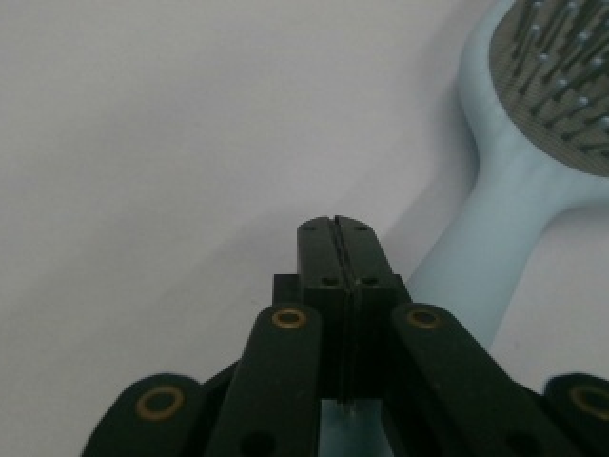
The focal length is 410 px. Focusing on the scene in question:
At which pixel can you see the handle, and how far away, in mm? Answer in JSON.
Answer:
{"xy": [478, 277], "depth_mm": 118}

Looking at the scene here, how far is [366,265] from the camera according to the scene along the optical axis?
0.087 meters

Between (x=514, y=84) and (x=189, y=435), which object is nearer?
(x=189, y=435)

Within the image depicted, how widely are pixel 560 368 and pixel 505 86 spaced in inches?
4.15

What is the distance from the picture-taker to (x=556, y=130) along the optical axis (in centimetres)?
14.9

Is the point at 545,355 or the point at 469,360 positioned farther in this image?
the point at 545,355

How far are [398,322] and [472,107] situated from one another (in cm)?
11.3

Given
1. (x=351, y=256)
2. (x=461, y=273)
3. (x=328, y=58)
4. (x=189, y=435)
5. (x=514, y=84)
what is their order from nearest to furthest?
(x=189, y=435)
(x=351, y=256)
(x=461, y=273)
(x=514, y=84)
(x=328, y=58)

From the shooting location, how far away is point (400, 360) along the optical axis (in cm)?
7.0

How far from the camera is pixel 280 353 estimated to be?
6.5 centimetres

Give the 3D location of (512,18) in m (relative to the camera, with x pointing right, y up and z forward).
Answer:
(0.080, 0.081, 0.161)

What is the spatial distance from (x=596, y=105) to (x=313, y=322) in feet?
0.476

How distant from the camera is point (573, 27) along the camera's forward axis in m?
0.158

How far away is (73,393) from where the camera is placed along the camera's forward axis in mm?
140

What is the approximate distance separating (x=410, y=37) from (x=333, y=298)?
0.502 ft

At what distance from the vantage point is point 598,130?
0.495ft

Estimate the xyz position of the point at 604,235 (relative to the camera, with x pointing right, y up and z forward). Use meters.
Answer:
(0.122, -0.003, 0.171)

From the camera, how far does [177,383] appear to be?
0.196 feet
